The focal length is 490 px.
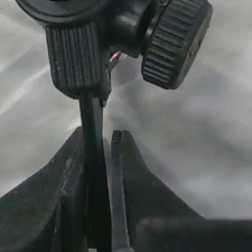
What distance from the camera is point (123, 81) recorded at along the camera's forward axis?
16.3 cm

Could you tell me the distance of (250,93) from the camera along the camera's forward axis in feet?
0.521

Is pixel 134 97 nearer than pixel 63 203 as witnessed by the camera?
No

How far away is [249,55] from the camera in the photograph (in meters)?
0.160

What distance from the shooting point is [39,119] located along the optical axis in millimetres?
164

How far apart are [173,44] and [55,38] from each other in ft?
0.083

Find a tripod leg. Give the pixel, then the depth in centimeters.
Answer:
(91, 117), 11.6 centimeters

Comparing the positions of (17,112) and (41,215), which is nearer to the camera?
(41,215)

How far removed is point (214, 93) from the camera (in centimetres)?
16.0

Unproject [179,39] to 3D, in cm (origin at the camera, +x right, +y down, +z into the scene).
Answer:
(1.1, -1.8, 10.0)

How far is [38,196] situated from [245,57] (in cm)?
9.4

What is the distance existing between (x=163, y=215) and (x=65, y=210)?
18mm

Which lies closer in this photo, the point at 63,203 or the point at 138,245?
the point at 138,245

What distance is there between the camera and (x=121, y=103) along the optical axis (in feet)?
0.532

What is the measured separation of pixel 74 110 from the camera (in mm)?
163

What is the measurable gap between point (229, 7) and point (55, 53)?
0.080m

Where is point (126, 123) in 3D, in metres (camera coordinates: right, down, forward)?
(0.000, -0.001, 0.162)

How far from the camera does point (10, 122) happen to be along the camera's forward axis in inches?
6.49
